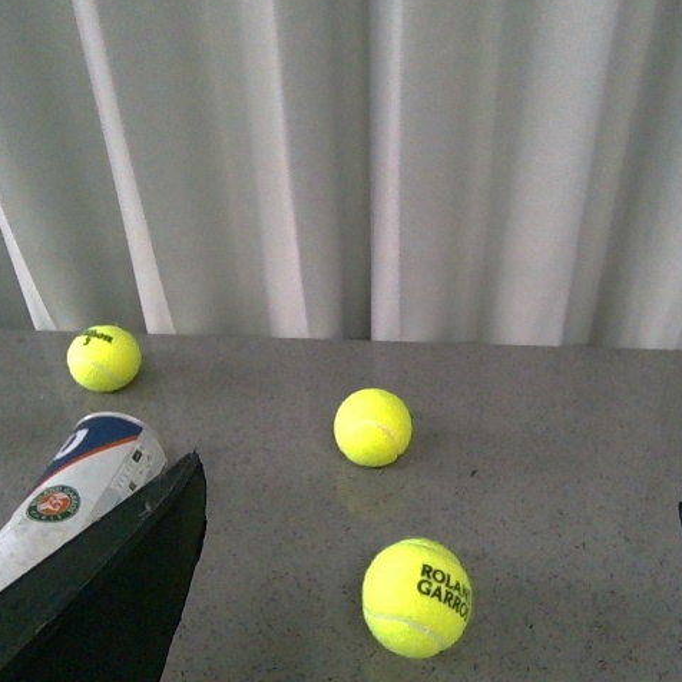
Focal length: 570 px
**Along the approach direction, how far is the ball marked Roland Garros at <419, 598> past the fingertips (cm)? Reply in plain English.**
Roughly 13.8 cm.

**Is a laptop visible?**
No.

